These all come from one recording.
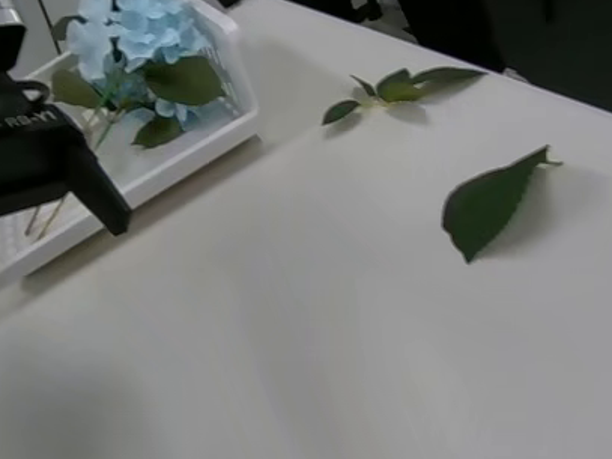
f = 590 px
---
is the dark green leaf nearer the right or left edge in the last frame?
Left
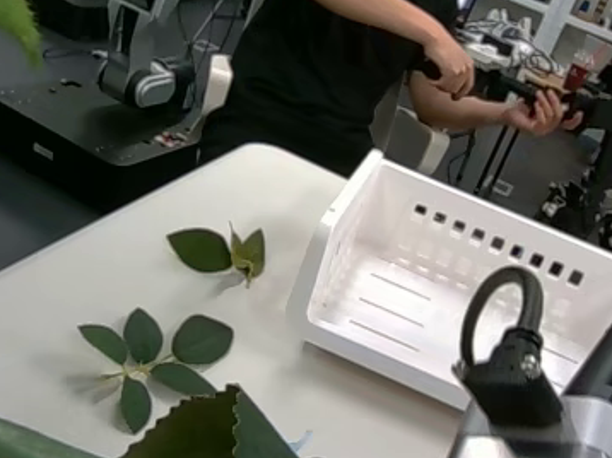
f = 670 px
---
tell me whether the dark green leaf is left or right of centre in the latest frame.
Left
